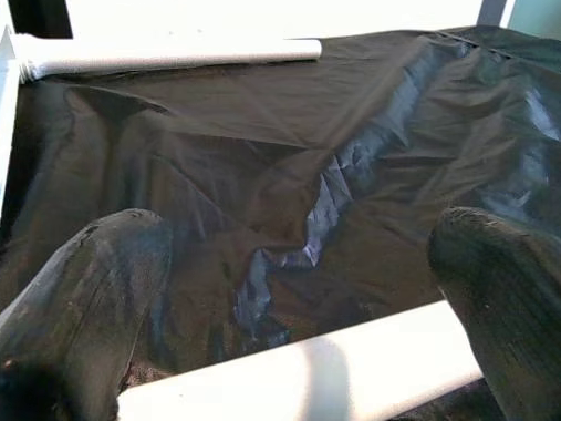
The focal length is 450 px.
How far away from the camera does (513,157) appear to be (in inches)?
15.13

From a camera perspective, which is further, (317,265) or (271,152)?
(271,152)

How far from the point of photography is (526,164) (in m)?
0.37

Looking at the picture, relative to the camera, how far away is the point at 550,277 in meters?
0.07

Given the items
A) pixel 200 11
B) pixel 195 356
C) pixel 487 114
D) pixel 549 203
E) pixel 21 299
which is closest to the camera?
pixel 21 299

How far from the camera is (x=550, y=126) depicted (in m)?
0.45

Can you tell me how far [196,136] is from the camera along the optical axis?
14.57 inches

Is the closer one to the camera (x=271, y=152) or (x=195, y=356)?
(x=195, y=356)

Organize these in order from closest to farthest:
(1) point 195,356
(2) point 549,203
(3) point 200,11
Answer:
(1) point 195,356, (2) point 549,203, (3) point 200,11

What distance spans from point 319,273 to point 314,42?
0.45 metres

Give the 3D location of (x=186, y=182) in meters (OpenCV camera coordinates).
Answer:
(-0.065, -0.020, 0.308)

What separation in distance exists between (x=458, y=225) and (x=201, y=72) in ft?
1.62

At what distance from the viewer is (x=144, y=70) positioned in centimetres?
51.8

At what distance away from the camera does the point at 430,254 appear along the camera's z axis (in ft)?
0.34

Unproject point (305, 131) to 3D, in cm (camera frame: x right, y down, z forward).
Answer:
(2.3, -7.2, 41.0)

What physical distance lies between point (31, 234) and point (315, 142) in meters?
0.23

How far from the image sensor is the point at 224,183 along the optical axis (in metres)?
0.31

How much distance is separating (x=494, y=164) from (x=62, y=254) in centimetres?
37.0

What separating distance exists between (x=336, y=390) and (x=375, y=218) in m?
0.15

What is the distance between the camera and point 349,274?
0.24 metres

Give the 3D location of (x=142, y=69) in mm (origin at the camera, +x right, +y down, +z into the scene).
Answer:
(-161, -164, 516)

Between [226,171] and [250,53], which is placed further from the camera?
[250,53]

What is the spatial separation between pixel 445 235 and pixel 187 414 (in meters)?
0.09
